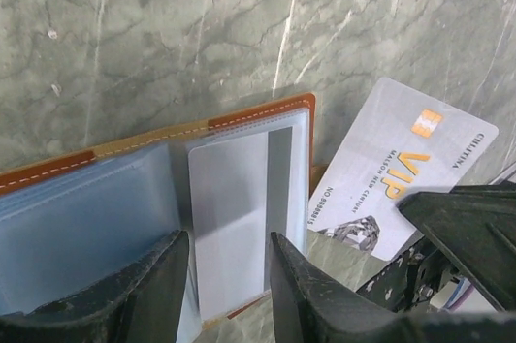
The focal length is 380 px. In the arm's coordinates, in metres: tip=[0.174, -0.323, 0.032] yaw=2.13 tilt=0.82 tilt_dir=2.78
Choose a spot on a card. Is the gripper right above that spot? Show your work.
Card: at (410, 143)
Spot straight below the gripper: (220, 227)
Gap right in the image ~ 0.076 m
Gap up in the image ~ 0.030 m
Image right, in the arm's axes = (cos(yaw), sin(yaw)) = (cos(2.13), sin(2.13)) = (-0.531, 0.848)
Image up, in the arm's axes = (-sin(yaw), cos(yaw)) = (-0.848, -0.531)
Move = gap right * image right + gap up * image up = 0.076 * (-0.531, 0.848) + 0.030 * (-0.848, -0.531) = (-0.066, 0.049) m
New position = tip + move = (0.174, -0.323) + (-0.066, 0.049) = (0.108, -0.274) m
Distance to move = sqrt((-0.066)**2 + 0.049**2) = 0.082 m
Lined up (within 0.02 m)? 0.082 >= 0.02, so no
